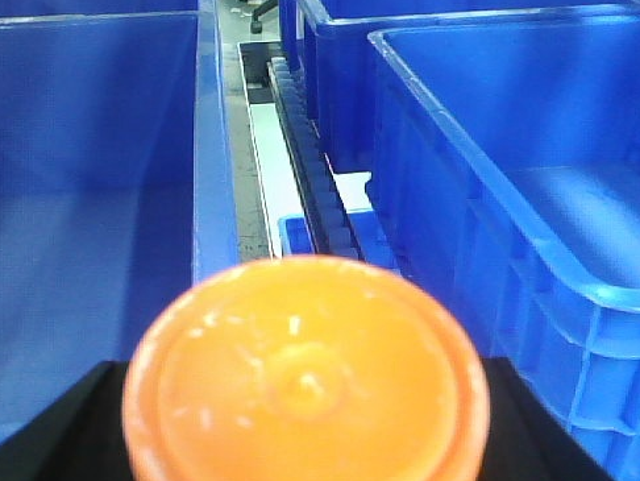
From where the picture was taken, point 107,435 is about 9.6cm away.
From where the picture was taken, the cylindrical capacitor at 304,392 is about 8.6cm away.
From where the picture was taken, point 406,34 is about 59.9cm away.
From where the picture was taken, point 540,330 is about 32.1cm away.
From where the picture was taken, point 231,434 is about 8.3cm away.
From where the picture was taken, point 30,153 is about 60.2cm away.
